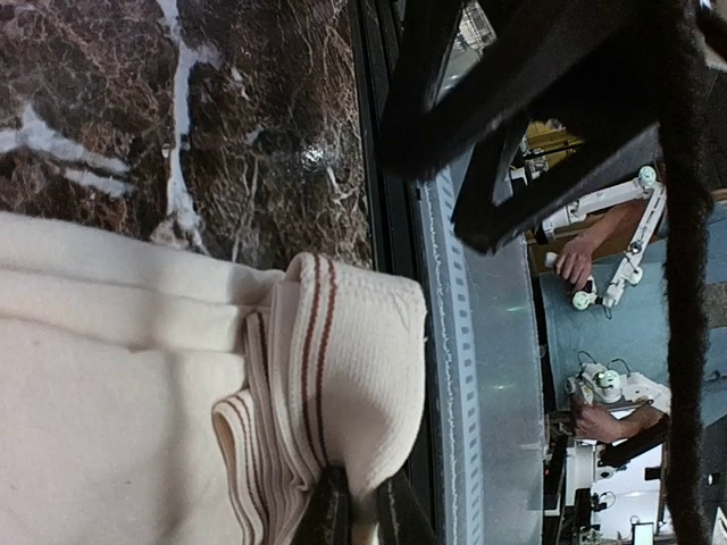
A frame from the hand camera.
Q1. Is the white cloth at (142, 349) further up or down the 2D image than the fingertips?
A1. up

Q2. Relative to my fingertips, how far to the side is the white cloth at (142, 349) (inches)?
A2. 1.8 in to the left

